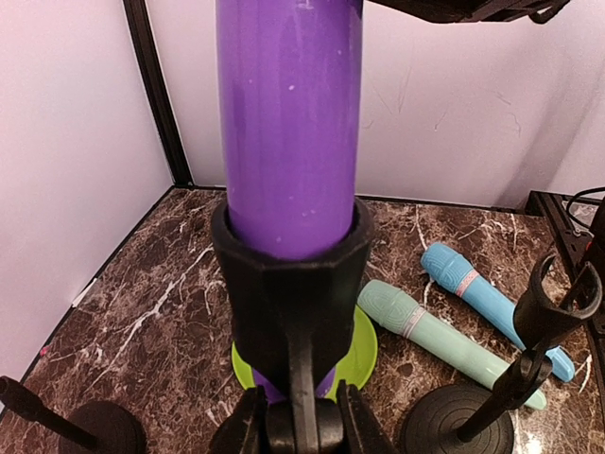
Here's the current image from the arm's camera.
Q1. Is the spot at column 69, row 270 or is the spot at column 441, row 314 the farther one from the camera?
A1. the spot at column 69, row 270

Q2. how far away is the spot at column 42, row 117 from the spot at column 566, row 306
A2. 586 millimetres

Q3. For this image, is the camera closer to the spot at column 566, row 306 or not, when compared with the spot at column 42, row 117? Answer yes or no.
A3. yes

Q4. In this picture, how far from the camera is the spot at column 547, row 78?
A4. 364 millimetres

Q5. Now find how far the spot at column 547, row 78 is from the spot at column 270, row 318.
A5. 563 millimetres

